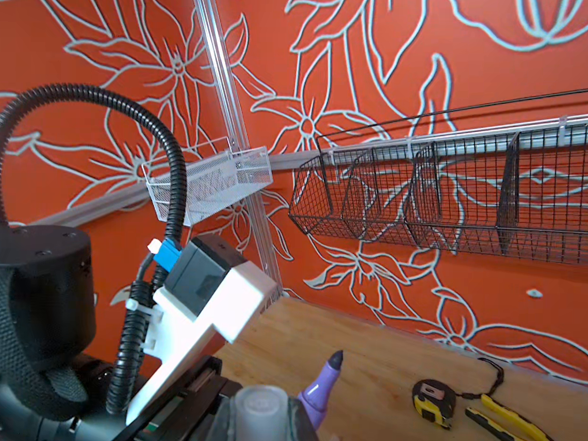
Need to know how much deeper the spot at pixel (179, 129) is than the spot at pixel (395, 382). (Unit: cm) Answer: 13.0
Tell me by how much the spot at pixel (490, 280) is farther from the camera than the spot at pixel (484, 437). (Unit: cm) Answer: 11.3
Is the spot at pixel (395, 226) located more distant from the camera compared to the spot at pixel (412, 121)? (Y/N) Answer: Y
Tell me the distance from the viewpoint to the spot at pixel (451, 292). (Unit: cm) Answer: 66.3
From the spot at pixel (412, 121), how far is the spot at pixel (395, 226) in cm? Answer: 20.0
